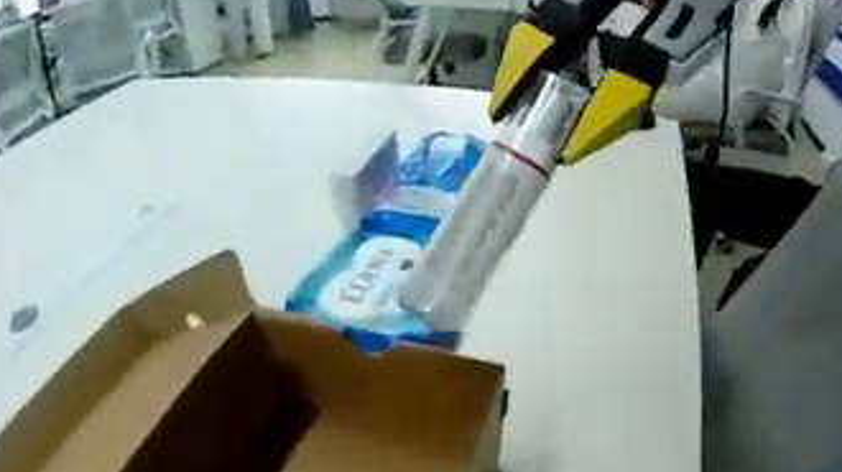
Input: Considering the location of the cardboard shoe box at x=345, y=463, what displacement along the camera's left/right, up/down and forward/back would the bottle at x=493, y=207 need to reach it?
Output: Left by 8 cm / down by 15 cm / forward by 9 cm.
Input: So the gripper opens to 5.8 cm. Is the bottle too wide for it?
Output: No.
